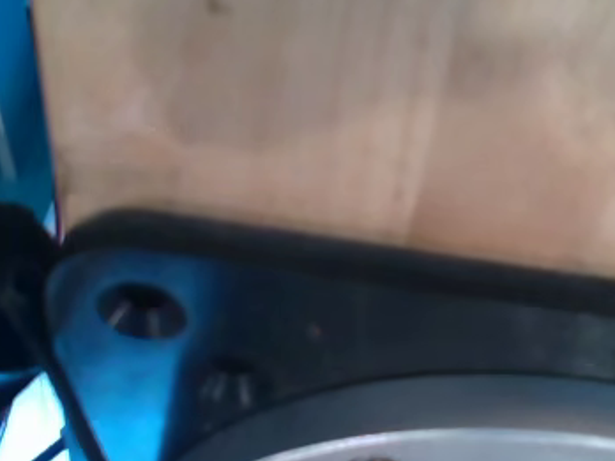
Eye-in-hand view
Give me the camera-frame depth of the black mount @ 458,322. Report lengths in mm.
125 mm
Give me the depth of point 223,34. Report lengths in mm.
105 mm
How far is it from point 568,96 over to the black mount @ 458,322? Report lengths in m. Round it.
0.03 m
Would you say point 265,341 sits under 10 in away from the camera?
Yes
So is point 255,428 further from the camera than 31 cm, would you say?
No
